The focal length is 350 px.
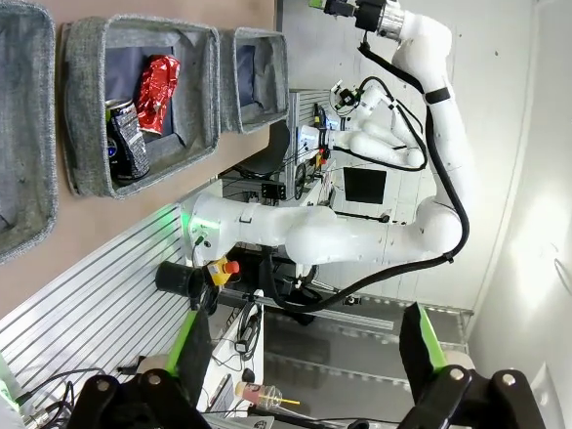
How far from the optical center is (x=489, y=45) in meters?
2.684

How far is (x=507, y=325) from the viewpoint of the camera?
2.558 metres

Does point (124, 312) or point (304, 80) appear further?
point (304, 80)

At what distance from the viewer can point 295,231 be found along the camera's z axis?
0.874 meters

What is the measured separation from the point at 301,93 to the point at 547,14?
8.261 feet

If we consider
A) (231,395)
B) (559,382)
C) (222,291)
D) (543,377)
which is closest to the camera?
(231,395)

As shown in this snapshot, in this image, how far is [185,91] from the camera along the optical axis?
586 mm

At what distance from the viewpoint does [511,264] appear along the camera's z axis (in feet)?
9.091

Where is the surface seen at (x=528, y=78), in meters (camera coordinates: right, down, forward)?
(2.293, -1.301, 2.617)

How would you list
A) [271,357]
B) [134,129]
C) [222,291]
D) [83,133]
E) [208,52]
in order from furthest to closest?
[271,357], [222,291], [208,52], [134,129], [83,133]

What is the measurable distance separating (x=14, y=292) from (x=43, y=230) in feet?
0.402

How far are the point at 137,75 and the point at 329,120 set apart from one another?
213.4 cm

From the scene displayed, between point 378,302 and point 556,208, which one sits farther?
point 378,302

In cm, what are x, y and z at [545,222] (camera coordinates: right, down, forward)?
(202.5, 4.8, 224.3)

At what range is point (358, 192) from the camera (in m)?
2.839

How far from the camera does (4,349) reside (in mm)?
414

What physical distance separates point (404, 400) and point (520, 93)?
305.7 cm

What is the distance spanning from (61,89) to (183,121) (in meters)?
0.275

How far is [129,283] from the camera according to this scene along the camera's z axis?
2.469 ft

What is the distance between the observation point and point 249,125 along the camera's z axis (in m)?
0.764

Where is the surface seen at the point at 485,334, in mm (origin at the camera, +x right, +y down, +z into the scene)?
(1983, 1179, 2980)

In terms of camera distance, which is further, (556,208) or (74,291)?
(556,208)

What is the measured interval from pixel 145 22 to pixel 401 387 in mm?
3359
